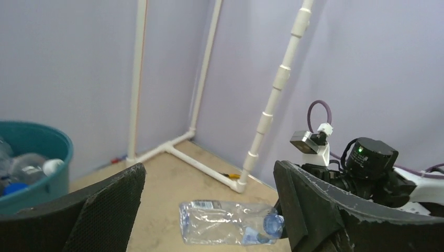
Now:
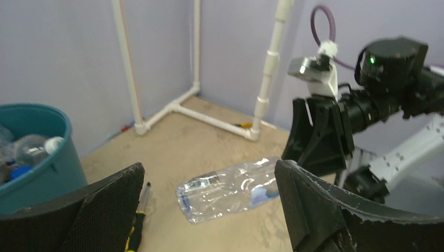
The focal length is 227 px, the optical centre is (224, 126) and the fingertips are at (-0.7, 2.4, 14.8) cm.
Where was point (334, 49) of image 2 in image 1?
[330, 130]
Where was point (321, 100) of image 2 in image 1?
[315, 166]
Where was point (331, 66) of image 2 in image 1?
[326, 142]
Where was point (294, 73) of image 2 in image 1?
[296, 141]
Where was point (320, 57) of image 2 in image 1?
[319, 133]
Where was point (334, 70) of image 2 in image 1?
[328, 146]
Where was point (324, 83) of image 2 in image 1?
[319, 154]
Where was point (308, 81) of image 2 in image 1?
[304, 152]
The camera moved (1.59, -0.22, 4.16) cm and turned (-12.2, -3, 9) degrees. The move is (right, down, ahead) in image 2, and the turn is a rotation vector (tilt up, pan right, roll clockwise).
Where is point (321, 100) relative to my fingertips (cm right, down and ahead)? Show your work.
In image 1: (315, 166)
Lens distortion: small
Corrected for the turn = (315, 166) rotated by (12.2, 3, -9) degrees = (330, 102)
Disparity in x = 330 − 321 = 9 px, too small to triangulate
Depth by eye ≈ 31.4 cm
Right of the camera = (x − centre x) × depth ÷ focal length = (321 − 224) × 31.4 ÷ 227 = 13.4 cm
Down from the camera = (y − centre y) × depth ÷ focal length = (100 − 126) × 31.4 ÷ 227 = -3.6 cm
Offset = (right, down, depth) − fingertips = (13.4, -3.6, 31.4) − (-0.7, 2.4, 14.8) = (14.1, -6.0, 16.6) cm
Would closing now pinch that exact spot? no
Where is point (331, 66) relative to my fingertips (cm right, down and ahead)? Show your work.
In image 1: (326, 142)
Lens distortion: small
Corrected for the turn = (326, 142) rotated by (12.2, 3, -9) degrees = (340, 75)
Disparity in x = 340 − 331 = 9 px, too small to triangulate
Depth by eye ≈ 29.9 cm
Right of the camera = (x − centre x) × depth ÷ focal length = (331 − 224) × 29.9 ÷ 227 = 14.1 cm
Down from the camera = (y − centre y) × depth ÷ focal length = (66 − 126) × 29.9 ÷ 227 = -7.9 cm
Offset = (right, down, depth) − fingertips = (14.1, -7.9, 29.9) − (-0.7, 2.4, 14.8) = (14.8, -10.3, 15.1) cm
Would closing now pinch that exact spot? no
